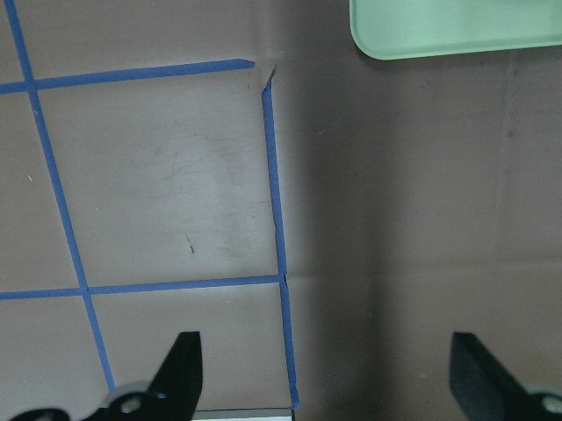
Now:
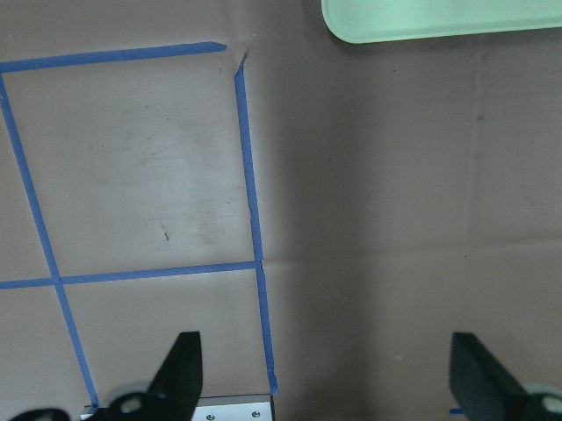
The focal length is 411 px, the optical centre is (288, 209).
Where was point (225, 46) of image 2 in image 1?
[253, 63]
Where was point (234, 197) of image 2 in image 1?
[259, 212]
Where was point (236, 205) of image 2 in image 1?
[261, 219]
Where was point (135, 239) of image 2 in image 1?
[161, 252]
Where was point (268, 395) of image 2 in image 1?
[289, 409]
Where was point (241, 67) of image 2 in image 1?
[268, 84]
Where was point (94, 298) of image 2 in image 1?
[120, 309]
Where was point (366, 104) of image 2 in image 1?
[393, 120]
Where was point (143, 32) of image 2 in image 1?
[173, 49]
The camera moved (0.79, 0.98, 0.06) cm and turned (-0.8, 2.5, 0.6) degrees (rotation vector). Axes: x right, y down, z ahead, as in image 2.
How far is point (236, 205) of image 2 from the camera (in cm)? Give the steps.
In image 1: (261, 219)
Lens distortion: small
Without the rotation = (261, 219) rotated by (0.8, -2.5, -0.6) degrees = (243, 214)
Shift in y = 214 - 205 = 9 px, too small to triangulate
Depth by eye ≈ 45.8 cm
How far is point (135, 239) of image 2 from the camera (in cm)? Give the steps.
In image 1: (161, 252)
Lens distortion: small
Without the rotation = (161, 252) rotated by (0.8, -2.5, -0.6) degrees = (142, 248)
Shift in y = 248 - 239 = 9 px, too small to triangulate
Depth by eye ≈ 47.0 cm
